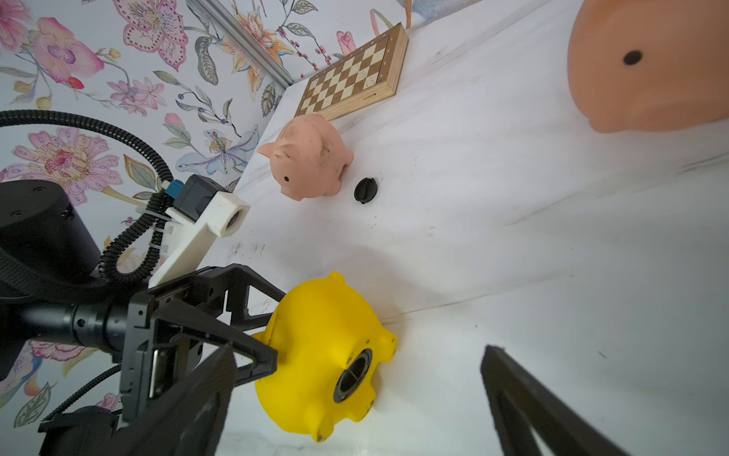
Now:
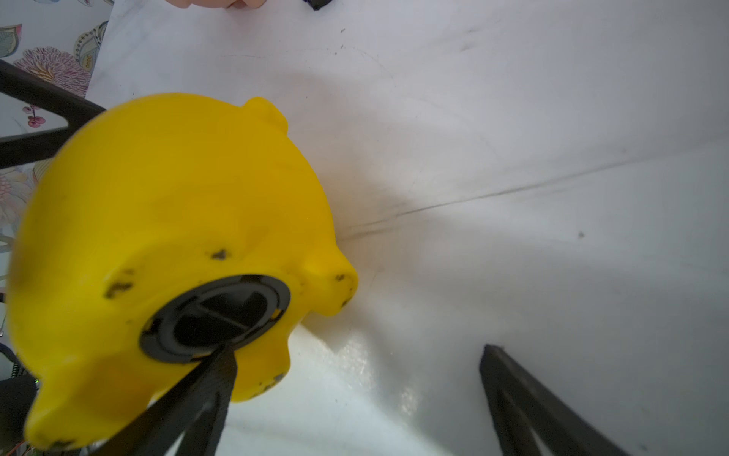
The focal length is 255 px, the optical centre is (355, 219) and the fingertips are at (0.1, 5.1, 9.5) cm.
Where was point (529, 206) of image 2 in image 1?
[456, 312]
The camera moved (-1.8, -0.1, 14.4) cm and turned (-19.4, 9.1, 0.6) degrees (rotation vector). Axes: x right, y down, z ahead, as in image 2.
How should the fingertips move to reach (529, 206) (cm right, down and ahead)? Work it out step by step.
Match in image 1: (456, 312)
Lens distortion: small
With the camera's turn undone = (456, 312) rotated by (19.4, -9.1, -0.6) degrees = (407, 219)
Disparity in x = 407 - 529 = -122 px
Pixels from centre = 407 - 355 = 52 px
Depth = (focal length * move right - pixels from centre * move ahead) / disparity = (255 * (-1.8) - 52 * 14.4) / (-122) = (-459 - 748.8) / (-122) = -1207.8 / (-122) = 9.9 cm
Right of the camera = (x - centre x) * depth / focal length = (529 - 355) * 9.9 / 255 = 6.8 cm
Down from the camera = (y - centre y) * depth / focal length = (206 - 219) * 9.9 / 255 = -0.5 cm
From the fingertips = (right, down, depth) - fingertips = (6.8, -0.5, 9.9) - (0.1, 5.1, 9.5) = (6.7, -5.6, 0.4) cm
Between the fingers? no
